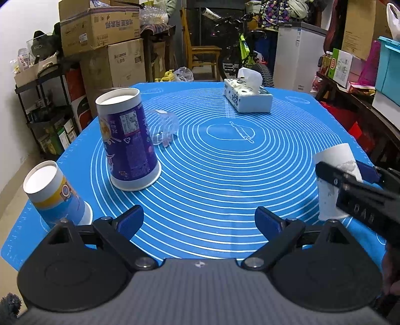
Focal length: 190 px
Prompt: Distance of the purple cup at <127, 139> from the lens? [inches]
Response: 7.8 in

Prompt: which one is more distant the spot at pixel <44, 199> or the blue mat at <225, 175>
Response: the blue mat at <225, 175>

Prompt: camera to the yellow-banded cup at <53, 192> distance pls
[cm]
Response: 14.0 cm

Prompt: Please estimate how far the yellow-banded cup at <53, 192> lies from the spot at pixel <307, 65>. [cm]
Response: 159.2 cm

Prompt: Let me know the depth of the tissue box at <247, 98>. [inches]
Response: 15.5 in

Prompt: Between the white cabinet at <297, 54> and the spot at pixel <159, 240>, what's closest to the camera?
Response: the spot at pixel <159, 240>

